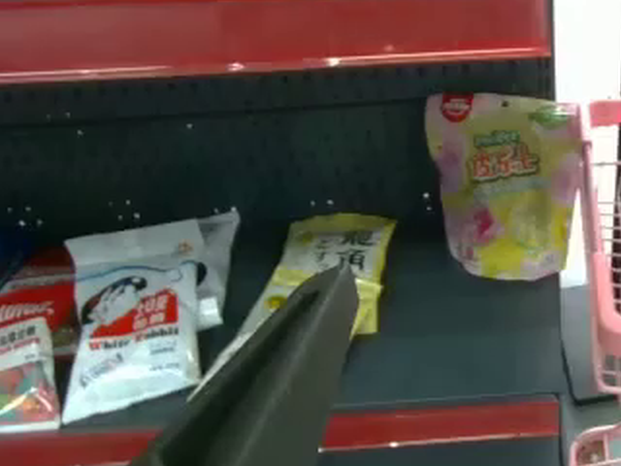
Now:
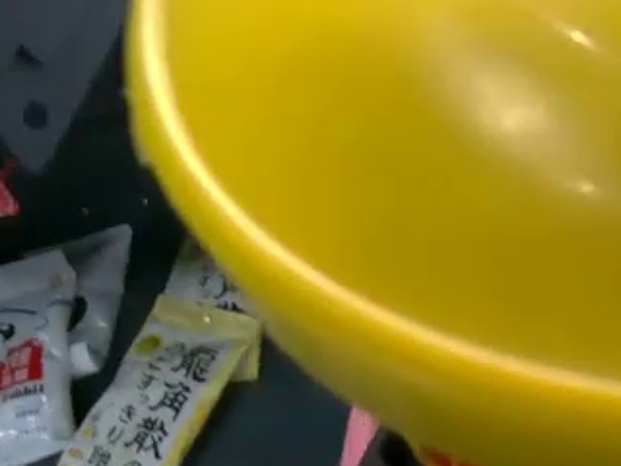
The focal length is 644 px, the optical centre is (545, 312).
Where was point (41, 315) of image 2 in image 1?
[175, 271]
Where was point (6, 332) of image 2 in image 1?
[138, 284]
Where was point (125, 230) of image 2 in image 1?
[232, 216]
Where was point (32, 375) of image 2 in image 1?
[167, 319]
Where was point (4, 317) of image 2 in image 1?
[135, 272]
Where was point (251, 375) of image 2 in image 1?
[371, 329]
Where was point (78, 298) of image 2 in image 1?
[201, 264]
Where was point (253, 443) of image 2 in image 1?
[384, 380]
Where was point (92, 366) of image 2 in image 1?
[218, 318]
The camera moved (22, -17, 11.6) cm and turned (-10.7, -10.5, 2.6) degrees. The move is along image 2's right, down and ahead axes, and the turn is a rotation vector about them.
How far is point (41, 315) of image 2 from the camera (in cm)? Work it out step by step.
Match in image 1: (175, 271)
Lens distortion: small
Without the rotation = (175, 271) rotated by (10.7, 10.5, -2.6) degrees = (307, 169)
Disparity in x = 307 − 41 = 266 px
Pixels from centre = 307 − 545 = -238 px
Depth = (focal length × move right − pixels from centre × move ahead) / disparity = (644 × 22 − (-238) × 11.6) / 266 = (14168 − (-2760.8)) / 266 = 16928.8 / 266 = 63.6 cm
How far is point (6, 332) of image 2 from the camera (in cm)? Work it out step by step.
Match in image 1: (138, 284)
Lens distortion: small
Without the rotation = (138, 284) rotated by (10.7, 10.5, -2.6) degrees = (278, 184)
Disparity in x = 278 − 6 = 272 px
Pixels from centre = 278 − 545 = -267 px
Depth = (focal length × move right − pixels from centre × move ahead) / disparity = (644 × 22 − (-267) × 11.6) / 272 = (14168 − (-3097.2)) / 272 = 17265.2 / 272 = 63.5 cm
